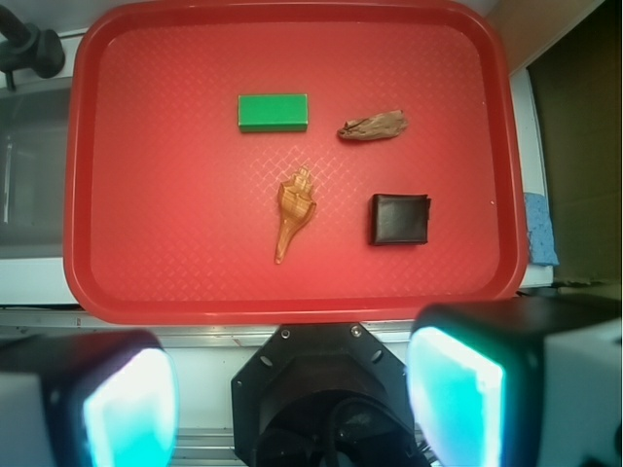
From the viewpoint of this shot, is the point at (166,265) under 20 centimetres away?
No
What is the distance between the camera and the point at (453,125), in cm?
Roughly 30.3 centimetres.
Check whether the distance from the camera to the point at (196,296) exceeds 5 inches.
Yes
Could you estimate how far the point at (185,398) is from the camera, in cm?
Approximately 28.3 centimetres.
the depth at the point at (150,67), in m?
It's about 0.301 metres away.
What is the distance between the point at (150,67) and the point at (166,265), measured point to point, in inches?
7.6 inches or so.
